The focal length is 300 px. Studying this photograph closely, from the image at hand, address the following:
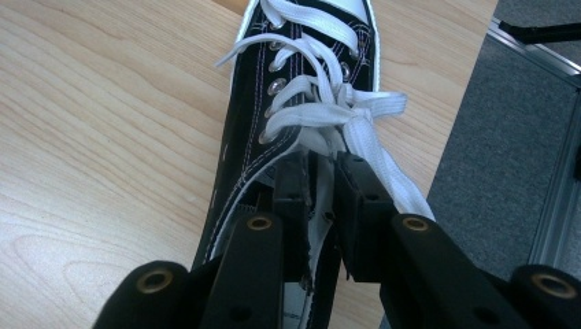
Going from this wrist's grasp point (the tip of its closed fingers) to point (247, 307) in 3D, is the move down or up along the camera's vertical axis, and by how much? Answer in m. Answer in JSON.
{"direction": "down", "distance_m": 0.017}

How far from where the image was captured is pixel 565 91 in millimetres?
1037

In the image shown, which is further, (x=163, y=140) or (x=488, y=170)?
(x=488, y=170)

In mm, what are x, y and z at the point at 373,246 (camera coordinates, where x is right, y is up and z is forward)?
(22, -22, 78)

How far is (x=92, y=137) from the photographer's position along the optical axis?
177mm

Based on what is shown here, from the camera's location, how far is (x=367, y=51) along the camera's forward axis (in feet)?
0.577

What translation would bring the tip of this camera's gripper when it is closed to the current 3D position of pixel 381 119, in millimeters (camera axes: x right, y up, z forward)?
(55, 37, 95)

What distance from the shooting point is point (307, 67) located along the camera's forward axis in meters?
0.153

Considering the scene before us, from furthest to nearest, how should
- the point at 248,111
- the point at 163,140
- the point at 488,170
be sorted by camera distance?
1. the point at 488,170
2. the point at 163,140
3. the point at 248,111

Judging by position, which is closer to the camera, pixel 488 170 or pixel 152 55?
pixel 152 55

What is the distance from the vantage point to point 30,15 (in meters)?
0.190

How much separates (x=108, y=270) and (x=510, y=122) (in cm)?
116.9

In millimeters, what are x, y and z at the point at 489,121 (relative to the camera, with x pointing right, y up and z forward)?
(647, 138, 958)

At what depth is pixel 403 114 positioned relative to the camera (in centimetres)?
21.0

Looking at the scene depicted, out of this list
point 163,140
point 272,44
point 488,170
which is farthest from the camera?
point 488,170

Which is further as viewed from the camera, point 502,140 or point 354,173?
point 502,140

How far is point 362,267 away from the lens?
8.0 cm

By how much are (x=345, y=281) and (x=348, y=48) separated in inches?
5.38

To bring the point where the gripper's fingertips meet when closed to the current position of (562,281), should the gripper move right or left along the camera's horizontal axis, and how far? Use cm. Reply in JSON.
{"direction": "right", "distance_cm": 4.3}

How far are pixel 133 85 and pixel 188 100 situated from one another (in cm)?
3.5

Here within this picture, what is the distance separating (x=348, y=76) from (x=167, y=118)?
113 mm

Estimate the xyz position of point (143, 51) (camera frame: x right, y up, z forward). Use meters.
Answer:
(-0.097, 0.074, 0.195)

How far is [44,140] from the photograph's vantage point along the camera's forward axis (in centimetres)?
17.2

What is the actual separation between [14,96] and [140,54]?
0.247 ft

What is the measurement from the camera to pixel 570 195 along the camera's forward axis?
0.939m

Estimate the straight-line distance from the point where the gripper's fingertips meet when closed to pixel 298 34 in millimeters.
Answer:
95

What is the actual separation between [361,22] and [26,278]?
0.233 meters
